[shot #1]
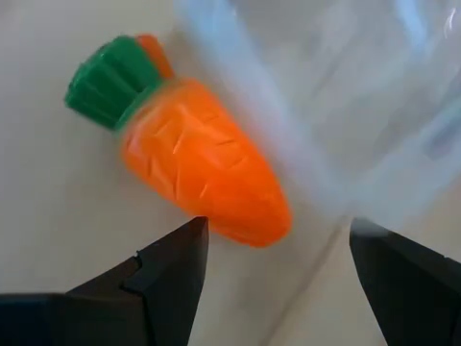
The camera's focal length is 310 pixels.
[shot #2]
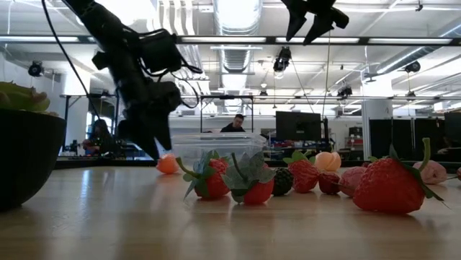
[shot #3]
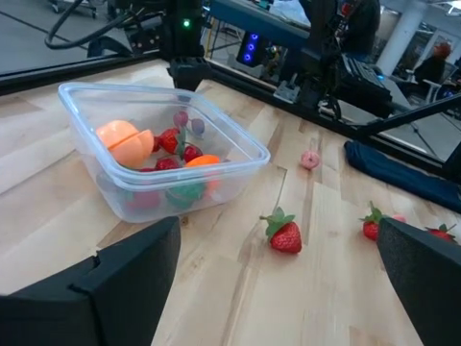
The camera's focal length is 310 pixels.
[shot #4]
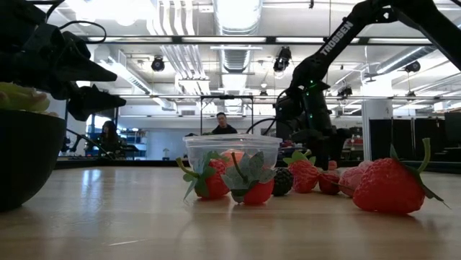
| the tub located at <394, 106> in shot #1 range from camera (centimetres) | 20.7 |
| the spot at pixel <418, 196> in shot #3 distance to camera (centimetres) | 53.7 |
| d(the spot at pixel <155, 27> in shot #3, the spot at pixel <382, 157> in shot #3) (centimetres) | 47.0 |
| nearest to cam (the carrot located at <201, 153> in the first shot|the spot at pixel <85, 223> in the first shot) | carrot located at <201, 153> in the first shot |
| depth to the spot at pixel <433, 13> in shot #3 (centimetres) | 288.0 |
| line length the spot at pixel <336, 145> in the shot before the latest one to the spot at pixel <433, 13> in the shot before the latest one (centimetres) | 323.8 |
